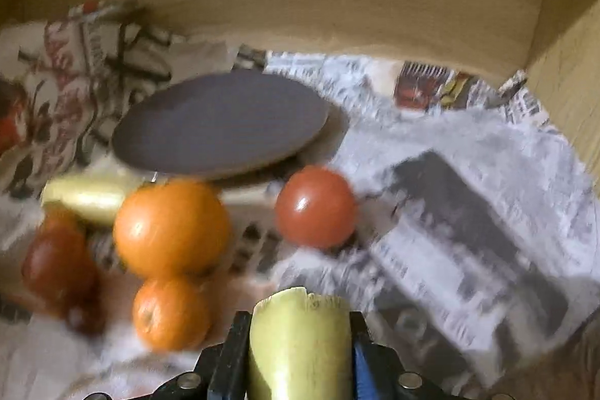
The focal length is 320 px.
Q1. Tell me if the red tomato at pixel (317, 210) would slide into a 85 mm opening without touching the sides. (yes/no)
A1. yes

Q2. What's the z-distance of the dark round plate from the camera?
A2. 266 mm

